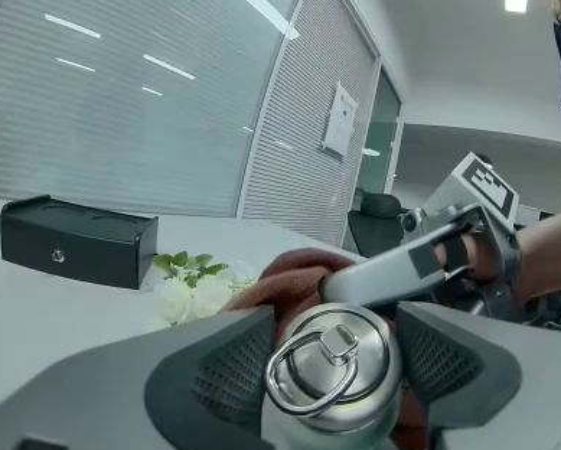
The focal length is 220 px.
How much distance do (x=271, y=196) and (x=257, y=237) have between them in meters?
0.486

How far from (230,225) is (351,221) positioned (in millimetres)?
562

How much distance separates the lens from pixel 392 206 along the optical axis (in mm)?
1121

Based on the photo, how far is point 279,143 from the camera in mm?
1114

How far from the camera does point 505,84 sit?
4.646 ft

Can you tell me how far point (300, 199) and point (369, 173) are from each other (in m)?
1.147

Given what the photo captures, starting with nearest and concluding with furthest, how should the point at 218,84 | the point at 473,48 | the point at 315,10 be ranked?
the point at 218,84, the point at 315,10, the point at 473,48

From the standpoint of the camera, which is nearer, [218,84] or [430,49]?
[218,84]

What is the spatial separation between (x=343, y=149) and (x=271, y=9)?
1028mm

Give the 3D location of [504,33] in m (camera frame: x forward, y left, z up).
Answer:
(1.080, -2.431, 2.234)

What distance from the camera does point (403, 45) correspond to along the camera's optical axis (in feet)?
5.927

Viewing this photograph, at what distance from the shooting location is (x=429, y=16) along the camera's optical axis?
1.491 meters

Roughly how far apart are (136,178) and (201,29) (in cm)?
60.3

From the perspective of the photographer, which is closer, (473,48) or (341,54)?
(341,54)

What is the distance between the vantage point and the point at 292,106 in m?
1.098

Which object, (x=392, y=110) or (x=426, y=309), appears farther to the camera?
(x=392, y=110)

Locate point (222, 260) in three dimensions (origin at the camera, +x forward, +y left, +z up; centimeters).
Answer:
(48.6, 12.6, -7.7)

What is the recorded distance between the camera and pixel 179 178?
0.828m

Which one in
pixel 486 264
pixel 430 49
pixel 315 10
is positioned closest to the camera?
pixel 486 264

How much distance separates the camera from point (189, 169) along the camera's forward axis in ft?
2.773

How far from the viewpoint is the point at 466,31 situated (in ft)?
4.581

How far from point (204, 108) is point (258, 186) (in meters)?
0.447

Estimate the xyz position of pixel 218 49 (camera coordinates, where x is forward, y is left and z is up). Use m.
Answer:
(0.743, 0.290, 0.695)
